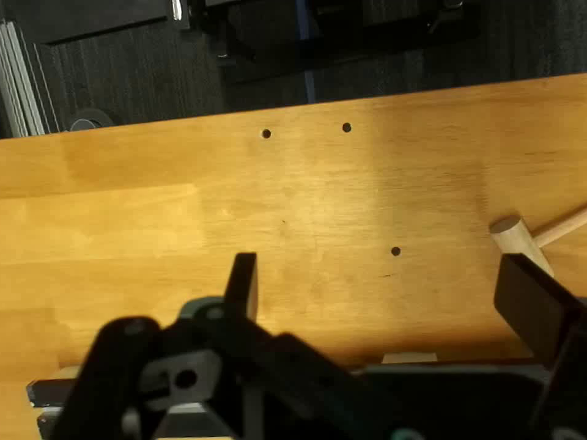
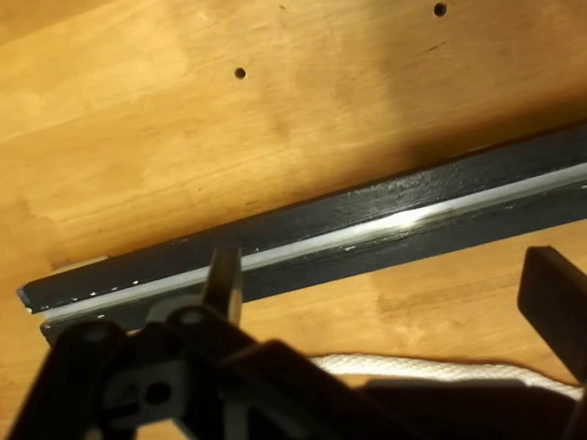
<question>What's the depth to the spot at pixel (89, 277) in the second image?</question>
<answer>44.9 cm</answer>
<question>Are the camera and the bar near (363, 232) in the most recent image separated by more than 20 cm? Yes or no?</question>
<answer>yes</answer>
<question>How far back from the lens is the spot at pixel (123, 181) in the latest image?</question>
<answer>47.5 cm</answer>
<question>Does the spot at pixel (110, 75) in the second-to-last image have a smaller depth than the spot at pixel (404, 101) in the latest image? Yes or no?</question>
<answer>no</answer>
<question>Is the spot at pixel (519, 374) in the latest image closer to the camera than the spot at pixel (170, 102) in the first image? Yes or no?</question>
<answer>yes</answer>
